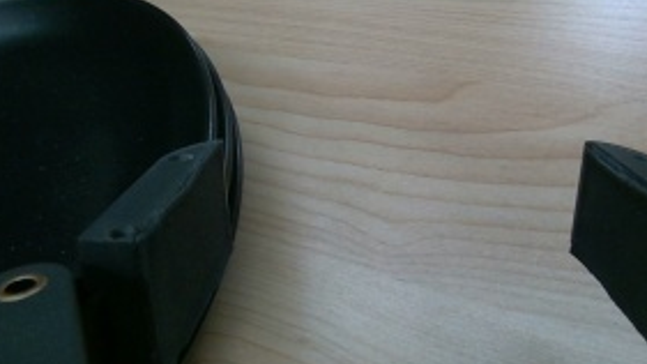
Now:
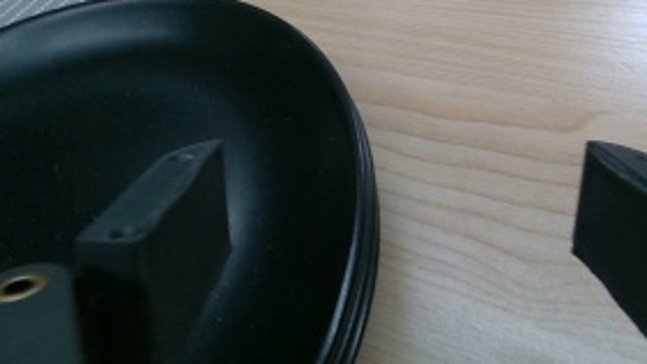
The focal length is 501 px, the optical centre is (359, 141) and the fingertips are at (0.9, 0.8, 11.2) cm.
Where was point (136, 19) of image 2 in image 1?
[25, 15]
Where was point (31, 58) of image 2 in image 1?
out of view
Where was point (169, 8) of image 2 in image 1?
[58, 3]
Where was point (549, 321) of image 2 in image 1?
[405, 272]
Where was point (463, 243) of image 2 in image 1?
[334, 208]
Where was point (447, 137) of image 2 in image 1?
[329, 113]
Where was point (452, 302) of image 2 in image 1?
[319, 263]
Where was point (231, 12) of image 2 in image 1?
[117, 5]
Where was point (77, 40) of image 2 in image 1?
out of view
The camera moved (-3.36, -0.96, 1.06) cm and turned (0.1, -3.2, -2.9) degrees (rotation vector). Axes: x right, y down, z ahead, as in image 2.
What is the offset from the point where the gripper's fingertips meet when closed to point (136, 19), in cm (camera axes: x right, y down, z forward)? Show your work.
Same point in image 1: (25, 15)
Lens distortion: small
With the camera's turn undone = (25, 15) rotated by (-0.1, 3.2, 2.9) degrees = (71, 5)
Parallax in x = 71 - 136 = -65 px
Pixels from centre = 71 - 359 = -288 px
Depth = (focal length · move right - pixels from centre · move ahead) / parallax = (501 · (-3.36) - (-288) · 1.06) / (-65) = (-1683.36 - (-305.28)) / (-65) = -1378.08 / (-65) = 21.2 cm
Right of the camera = (x - centre x) · depth / focal length = (136 - 359) · 21.2 / 501 = -9.4 cm
Down from the camera = (y - centre y) · depth / focal length = (19 - 141) · 21.2 / 501 = -5.2 cm
From the fingertips = (right, down, depth) - fingertips = (-9.4, -5.2, 21.2) - (0.9, 0.8, 11.2) = (-10.3, -6.0, 10.0) cm
Between the fingers? no
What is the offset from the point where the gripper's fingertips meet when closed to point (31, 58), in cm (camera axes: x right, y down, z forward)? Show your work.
Same point in image 1: out of view, so can't triangulate
Depth by eye ≈ 20.4 cm
Right of the camera = (x - centre x) · depth / focal length = (31 - 359) · 20.4 / 501 = -13.4 cm
Down from the camera = (y - centre y) · depth / focal length = (58 - 141) · 20.4 / 501 = -3.4 cm
From the fingertips = (right, down, depth) - fingertips = (-13.4, -3.4, 20.4) - (0.9, 0.8, 11.2) = (-14.3, -4.2, 9.2) cm
Between the fingers? no
